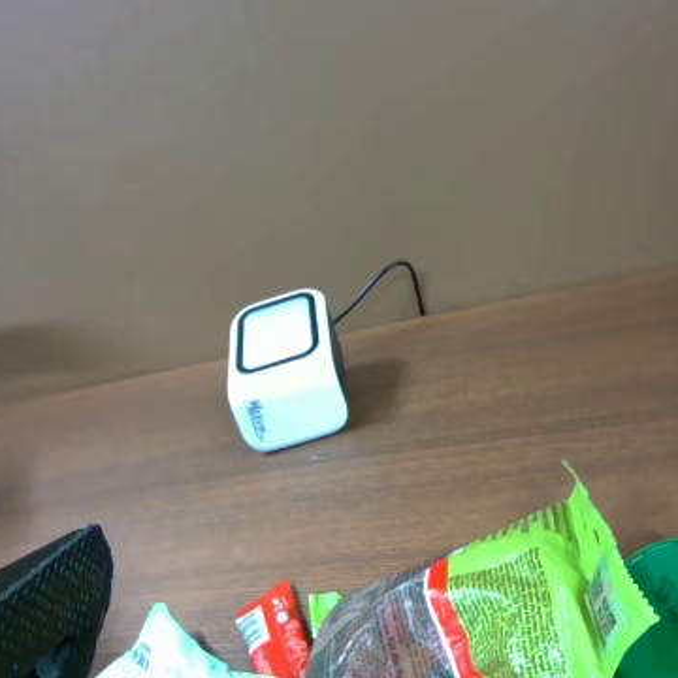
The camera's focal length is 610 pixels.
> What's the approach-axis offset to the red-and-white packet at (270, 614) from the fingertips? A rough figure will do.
17 cm
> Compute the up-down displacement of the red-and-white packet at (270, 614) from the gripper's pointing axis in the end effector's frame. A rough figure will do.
21 cm down
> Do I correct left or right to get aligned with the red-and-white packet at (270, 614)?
left
